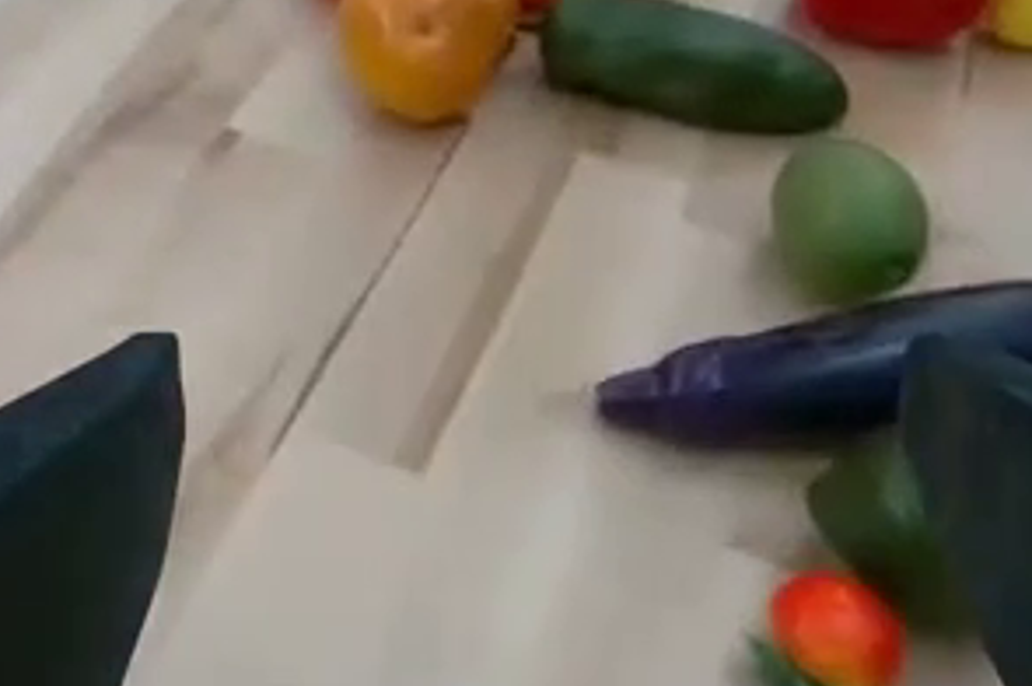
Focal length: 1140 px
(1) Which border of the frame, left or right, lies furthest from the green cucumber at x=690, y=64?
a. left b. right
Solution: a
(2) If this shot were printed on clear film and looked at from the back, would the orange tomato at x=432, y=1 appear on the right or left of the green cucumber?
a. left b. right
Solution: b
